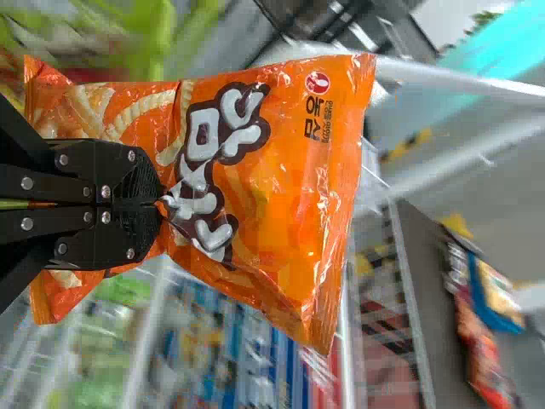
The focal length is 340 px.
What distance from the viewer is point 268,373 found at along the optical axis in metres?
0.378

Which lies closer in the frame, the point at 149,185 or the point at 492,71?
the point at 149,185

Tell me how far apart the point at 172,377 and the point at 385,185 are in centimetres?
37.7

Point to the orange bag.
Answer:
[281,188]

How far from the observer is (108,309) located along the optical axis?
70.6 cm

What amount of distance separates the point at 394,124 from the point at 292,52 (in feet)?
6.472

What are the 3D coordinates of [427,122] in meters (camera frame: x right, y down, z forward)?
(0.867, -0.460, 1.911)

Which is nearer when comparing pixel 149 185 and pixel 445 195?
pixel 149 185

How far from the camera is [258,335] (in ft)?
1.300

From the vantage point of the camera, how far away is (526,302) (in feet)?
6.462

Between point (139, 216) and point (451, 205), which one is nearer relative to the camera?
point (139, 216)

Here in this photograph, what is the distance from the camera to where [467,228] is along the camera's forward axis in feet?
4.880

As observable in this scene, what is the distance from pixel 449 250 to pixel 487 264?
16.7 centimetres

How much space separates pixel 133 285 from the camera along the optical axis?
75.2cm

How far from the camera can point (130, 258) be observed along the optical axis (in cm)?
14.5

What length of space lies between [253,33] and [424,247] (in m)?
2.227

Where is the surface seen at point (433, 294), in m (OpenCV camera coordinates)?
(0.507, 0.298, 1.079)

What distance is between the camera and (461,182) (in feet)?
4.972
